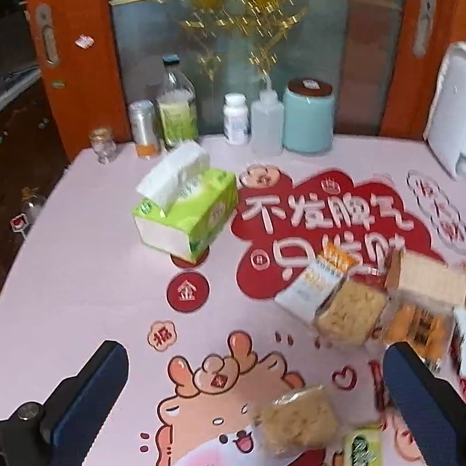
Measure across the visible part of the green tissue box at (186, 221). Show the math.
Real span: about 15.5 cm
Endpoints: (144, 242), (237, 198)
Apparent span = sqrt((237 - 144)^2 + (242 - 198)^2) = 103 px
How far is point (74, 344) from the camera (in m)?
0.34
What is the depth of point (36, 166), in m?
1.39
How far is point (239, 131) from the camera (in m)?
0.61
